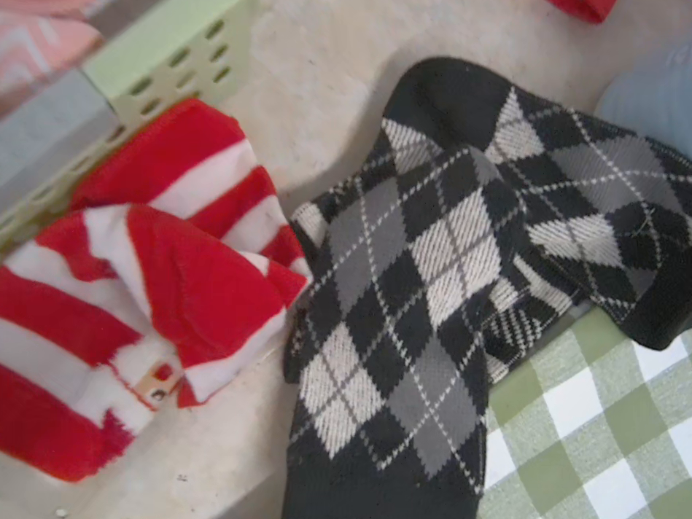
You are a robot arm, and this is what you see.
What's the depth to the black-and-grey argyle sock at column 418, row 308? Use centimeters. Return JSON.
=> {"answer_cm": 17.0}
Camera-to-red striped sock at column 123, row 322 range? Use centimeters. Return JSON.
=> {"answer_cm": 17.9}
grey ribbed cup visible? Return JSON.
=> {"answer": false}
